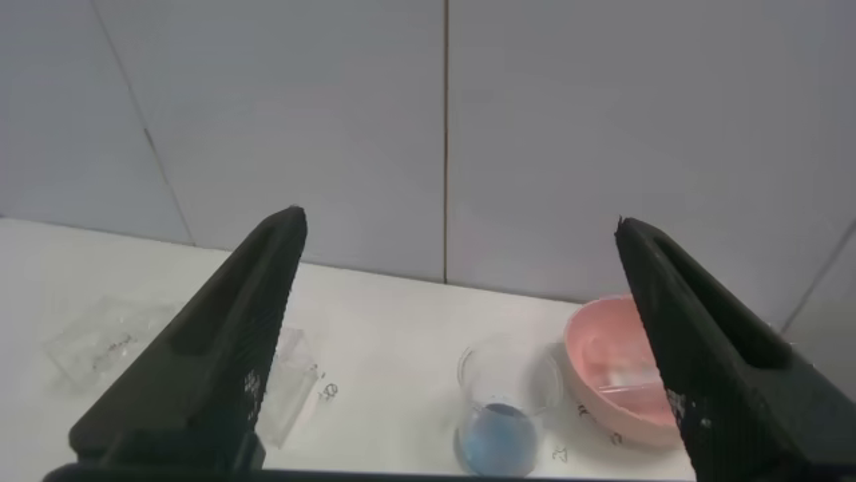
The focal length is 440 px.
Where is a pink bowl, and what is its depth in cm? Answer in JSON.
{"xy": [605, 326], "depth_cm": 46.1}
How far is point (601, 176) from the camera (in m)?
0.45
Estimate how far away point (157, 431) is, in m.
0.06
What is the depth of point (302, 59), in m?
0.45
